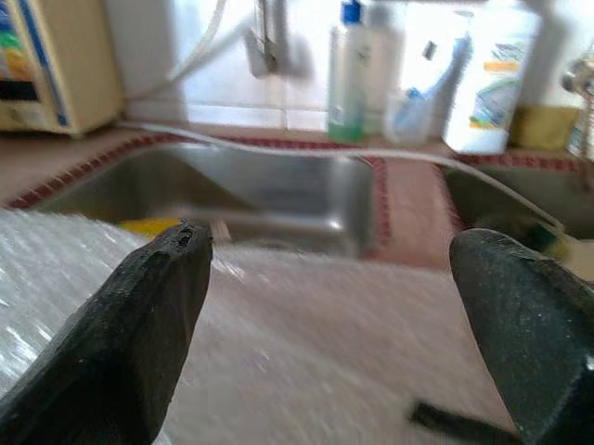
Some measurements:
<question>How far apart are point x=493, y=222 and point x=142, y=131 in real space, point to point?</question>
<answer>Close to 23.5 inches.</answer>
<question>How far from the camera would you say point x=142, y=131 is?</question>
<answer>Estimated at 25.5 inches.</answer>
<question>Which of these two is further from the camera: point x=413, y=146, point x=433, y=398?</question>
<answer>Point x=413, y=146, I'd say.</answer>
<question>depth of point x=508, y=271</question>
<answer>Looks like 3.0 inches.</answer>
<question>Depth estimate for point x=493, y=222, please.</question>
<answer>21.5 inches or so.</answer>
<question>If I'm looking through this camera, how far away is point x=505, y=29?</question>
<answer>Somewhere near 18.7 inches.</answer>
